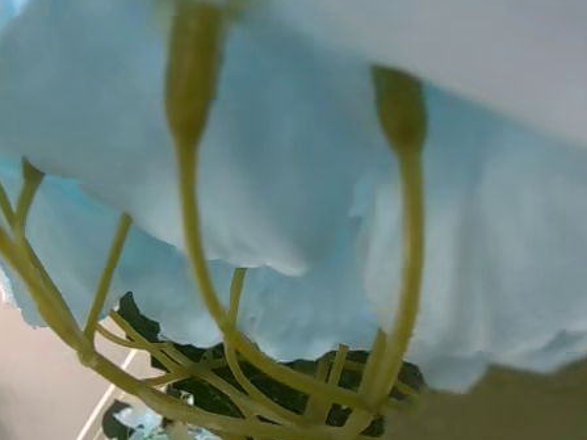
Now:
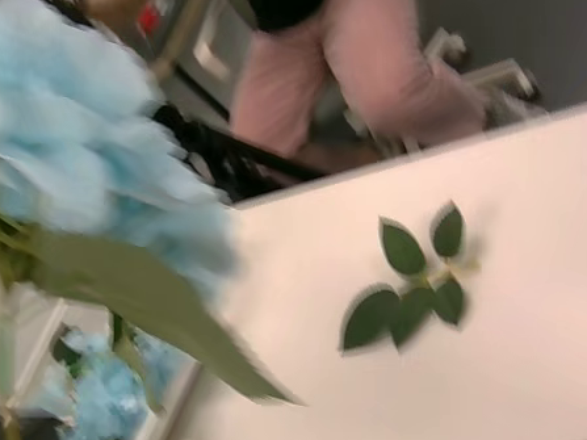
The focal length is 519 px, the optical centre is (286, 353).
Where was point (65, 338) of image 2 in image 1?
[118, 414]
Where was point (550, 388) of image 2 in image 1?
out of view
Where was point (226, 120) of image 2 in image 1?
hidden
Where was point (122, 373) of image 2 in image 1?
out of view
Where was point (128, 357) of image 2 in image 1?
out of view
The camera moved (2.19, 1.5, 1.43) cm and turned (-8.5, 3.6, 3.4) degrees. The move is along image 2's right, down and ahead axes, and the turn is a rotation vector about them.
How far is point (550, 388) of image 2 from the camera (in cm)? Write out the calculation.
In image 1: out of view, so can't triangulate
Depth ≈ 33.3 cm
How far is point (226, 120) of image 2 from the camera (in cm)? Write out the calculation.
In image 1: hidden, so can't triangulate
Depth ≈ 171.9 cm
